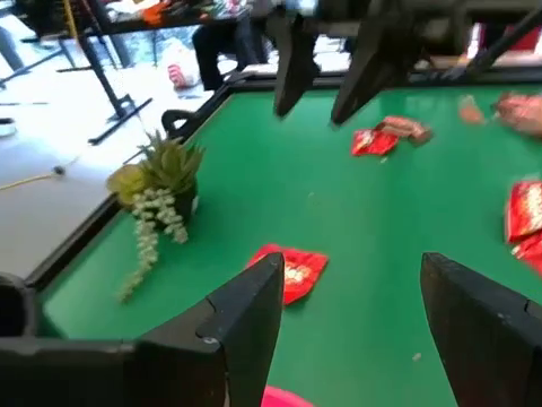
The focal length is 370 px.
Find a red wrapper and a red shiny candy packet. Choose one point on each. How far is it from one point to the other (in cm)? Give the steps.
Red wrapper: pixel (375, 141), depth ≈ 56.8 cm
Red shiny candy packet: pixel (535, 196), depth ≈ 39.0 cm
Difference across the image ≈ 16.6 cm
Depth difference = 56.8 - 39.0 = 17.8 cm
Distance = √(difference across the image² + depth difference²) = √(16.6² + 17.8²) = 24.3 cm
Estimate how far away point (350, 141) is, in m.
0.593
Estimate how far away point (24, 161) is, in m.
2.655
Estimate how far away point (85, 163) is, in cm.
250.1
